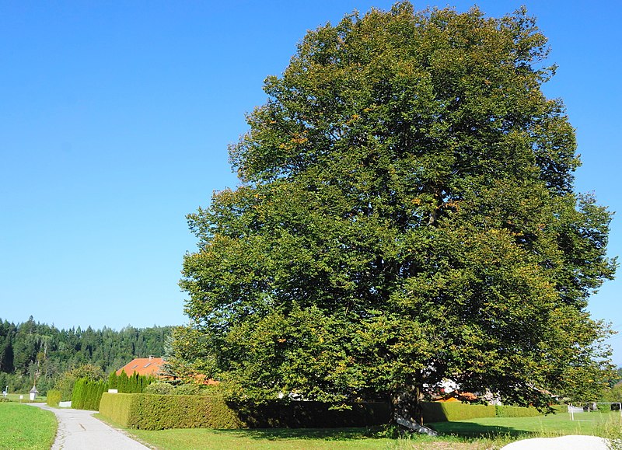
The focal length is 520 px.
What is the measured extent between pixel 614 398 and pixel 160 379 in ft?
145

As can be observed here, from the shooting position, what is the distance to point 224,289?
20078mm

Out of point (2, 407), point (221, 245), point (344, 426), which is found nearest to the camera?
point (221, 245)

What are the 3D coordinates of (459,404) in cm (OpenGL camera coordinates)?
(1303, -1581, -4538)

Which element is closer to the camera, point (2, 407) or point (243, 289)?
point (243, 289)

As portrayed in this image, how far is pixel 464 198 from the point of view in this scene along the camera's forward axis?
19.4 m

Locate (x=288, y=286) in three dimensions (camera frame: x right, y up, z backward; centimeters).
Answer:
(-85, -227, -1902)

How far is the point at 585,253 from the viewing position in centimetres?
2055

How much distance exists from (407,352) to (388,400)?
887 centimetres

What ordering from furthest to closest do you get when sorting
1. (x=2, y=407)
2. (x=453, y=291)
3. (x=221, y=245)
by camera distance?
(x=2, y=407), (x=221, y=245), (x=453, y=291)

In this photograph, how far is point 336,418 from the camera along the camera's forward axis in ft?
91.7

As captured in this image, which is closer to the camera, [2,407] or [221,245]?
[221,245]

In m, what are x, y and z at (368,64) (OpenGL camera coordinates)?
(2.33, 6.56, -21.03)

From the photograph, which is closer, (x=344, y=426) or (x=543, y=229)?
(x=543, y=229)

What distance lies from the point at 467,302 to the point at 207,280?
32.3 ft

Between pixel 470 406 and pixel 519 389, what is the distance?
31.1m

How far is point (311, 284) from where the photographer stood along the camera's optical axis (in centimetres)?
1945

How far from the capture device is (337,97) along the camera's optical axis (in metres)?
21.5

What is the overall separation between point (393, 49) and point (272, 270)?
33.9 feet

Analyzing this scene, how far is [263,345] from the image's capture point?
17.9m

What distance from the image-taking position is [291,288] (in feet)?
63.9

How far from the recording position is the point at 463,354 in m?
17.5

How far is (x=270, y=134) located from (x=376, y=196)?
548cm
